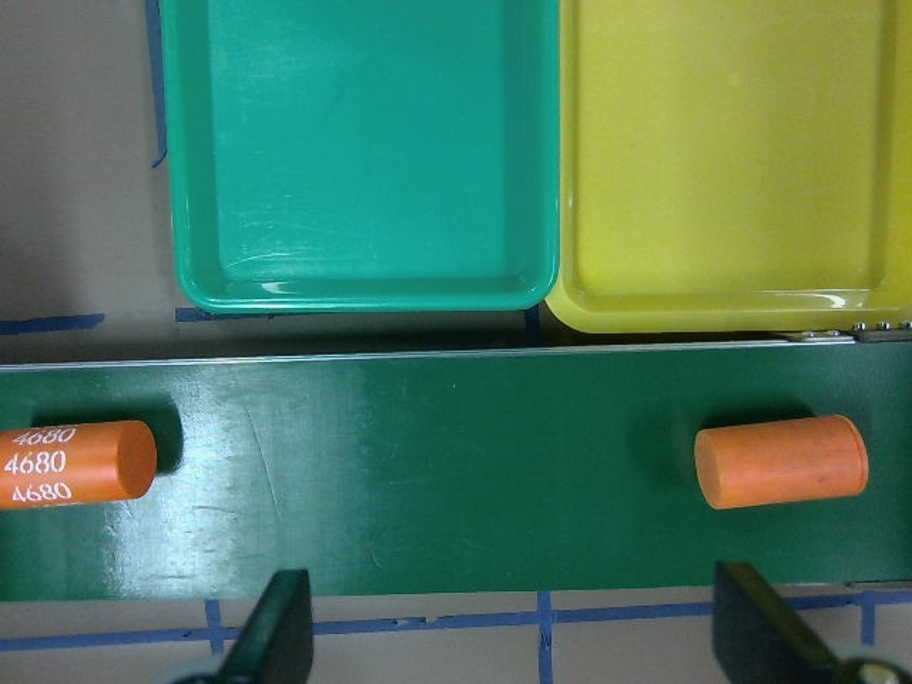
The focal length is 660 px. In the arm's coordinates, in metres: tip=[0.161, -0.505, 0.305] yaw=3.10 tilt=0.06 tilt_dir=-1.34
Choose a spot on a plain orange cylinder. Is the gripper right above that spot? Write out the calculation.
Plain orange cylinder: at (805, 459)
Where the gripper would land: (487, 417)
Gap right in the picture ≈ 0.181 m
Gap up in the picture ≈ -0.024 m
Picture right, in the arm's axes = (cos(yaw), sin(yaw)) = (cos(3.10), sin(3.10)) = (-0.999, 0.042)
Picture up, in the arm's axes = (-sin(yaw), cos(yaw)) = (-0.042, -0.999)
Move = gap right * picture right + gap up * picture up = 0.181 * (-0.999, 0.042) + (-0.024) * (-0.042, -0.999) = (-0.180, 0.032) m
Goal = tip + move = (0.161, -0.505) + (-0.180, 0.032) = (-0.019, -0.473) m
Distance to move = sqrt((-0.180)^2 + 0.032^2) = 0.183 m
Lined up (within 0.02 m)? 0.183 >= 0.02, so no
